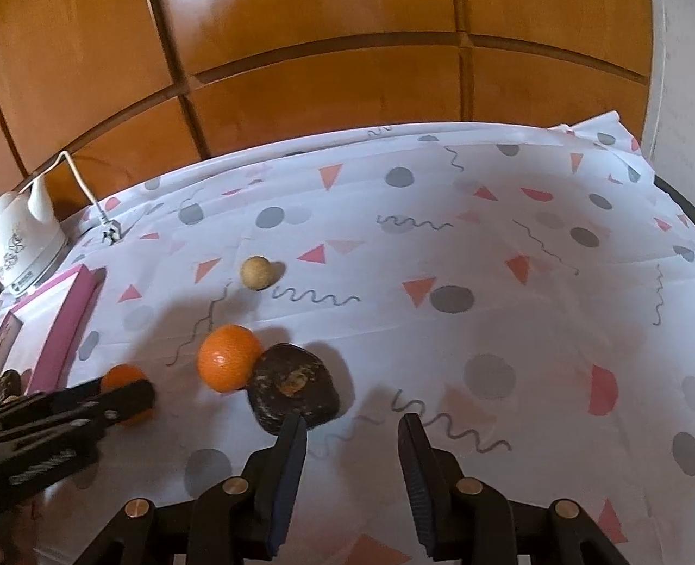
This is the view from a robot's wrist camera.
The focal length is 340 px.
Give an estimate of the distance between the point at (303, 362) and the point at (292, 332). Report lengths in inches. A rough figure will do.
2
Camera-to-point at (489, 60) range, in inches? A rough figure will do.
15
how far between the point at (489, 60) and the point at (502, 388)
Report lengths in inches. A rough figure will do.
18
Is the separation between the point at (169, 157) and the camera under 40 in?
Yes
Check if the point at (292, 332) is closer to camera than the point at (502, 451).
No
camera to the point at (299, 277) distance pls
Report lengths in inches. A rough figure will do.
10
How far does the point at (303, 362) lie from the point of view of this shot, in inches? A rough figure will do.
7
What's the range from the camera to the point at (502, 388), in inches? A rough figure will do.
6
